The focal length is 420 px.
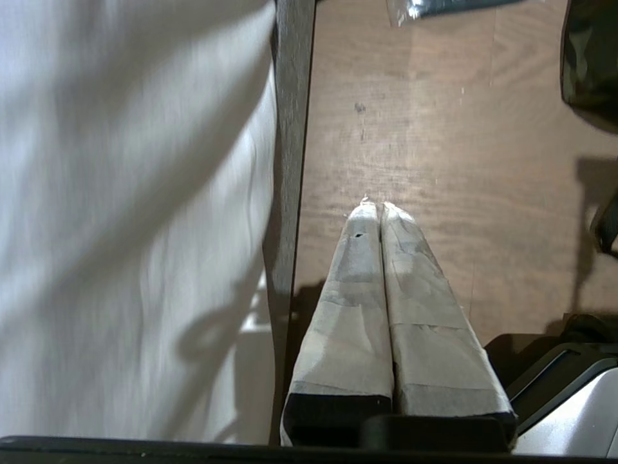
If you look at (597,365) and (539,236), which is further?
(539,236)

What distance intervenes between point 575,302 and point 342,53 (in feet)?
1.637

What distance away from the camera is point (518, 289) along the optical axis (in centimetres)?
59.0

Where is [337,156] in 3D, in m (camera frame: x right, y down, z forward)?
(0.042, -0.110, 0.613)

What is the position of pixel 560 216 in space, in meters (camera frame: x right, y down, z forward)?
(0.366, -0.023, 0.584)

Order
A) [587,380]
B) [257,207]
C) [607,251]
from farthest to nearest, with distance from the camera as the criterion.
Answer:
[607,251]
[587,380]
[257,207]

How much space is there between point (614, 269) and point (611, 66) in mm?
284

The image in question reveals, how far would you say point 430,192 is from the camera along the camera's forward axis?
60.1 centimetres

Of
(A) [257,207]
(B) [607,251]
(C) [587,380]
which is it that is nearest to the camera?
(A) [257,207]

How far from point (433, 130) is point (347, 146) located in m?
0.128

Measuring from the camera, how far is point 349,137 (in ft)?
2.004

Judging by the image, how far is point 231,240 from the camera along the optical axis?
0.213 metres

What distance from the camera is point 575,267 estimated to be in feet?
1.909

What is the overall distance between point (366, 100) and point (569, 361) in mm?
422

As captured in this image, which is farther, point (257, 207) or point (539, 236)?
point (539, 236)

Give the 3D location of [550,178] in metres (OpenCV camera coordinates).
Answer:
(0.351, -0.078, 0.585)

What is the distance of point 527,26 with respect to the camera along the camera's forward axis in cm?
58.8

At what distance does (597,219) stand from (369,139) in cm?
35.1

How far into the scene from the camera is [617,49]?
1.541 feet

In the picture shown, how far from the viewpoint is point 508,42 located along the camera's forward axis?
1.938 feet

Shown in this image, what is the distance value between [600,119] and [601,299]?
0.862ft

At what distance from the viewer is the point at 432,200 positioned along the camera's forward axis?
1.972 ft

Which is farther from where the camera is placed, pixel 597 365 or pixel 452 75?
pixel 452 75
